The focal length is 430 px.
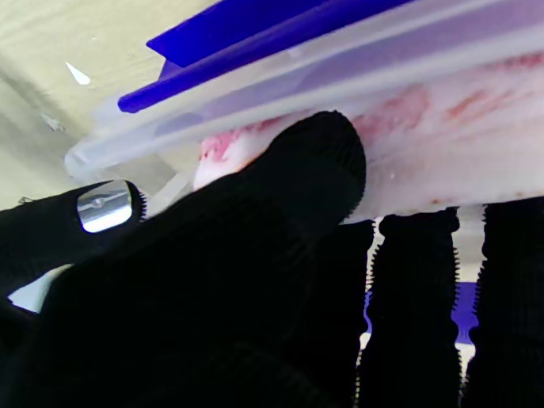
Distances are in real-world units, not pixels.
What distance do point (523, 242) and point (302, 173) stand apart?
2.66 inches

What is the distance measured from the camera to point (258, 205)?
0.067m

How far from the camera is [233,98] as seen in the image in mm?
124

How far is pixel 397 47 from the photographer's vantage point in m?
0.093

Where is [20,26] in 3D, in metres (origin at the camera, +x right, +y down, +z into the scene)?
(-0.121, -0.088, 0.241)

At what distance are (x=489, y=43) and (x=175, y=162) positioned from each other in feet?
0.628

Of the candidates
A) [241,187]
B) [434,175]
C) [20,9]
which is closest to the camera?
[241,187]

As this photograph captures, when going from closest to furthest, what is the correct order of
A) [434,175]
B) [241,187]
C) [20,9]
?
[241,187] → [434,175] → [20,9]

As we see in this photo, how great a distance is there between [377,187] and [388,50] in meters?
0.033

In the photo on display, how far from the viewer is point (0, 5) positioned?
0.770ft

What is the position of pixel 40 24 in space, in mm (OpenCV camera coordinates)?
(-108, -86, 232)

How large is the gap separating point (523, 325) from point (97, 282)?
0.297 feet

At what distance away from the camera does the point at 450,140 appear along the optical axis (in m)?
0.092

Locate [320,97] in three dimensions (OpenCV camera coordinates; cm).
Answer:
(1.2, -2.6, 10.5)

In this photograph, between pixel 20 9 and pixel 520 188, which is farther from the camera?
pixel 20 9

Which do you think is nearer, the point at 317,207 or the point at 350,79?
the point at 317,207

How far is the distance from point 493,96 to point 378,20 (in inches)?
1.27

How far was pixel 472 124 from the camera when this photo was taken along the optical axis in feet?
0.289

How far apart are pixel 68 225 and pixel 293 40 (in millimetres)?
89

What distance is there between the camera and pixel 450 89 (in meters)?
0.089

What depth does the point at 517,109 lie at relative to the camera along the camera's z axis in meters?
0.082

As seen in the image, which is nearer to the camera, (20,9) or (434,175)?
(434,175)

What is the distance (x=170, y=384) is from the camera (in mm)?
57
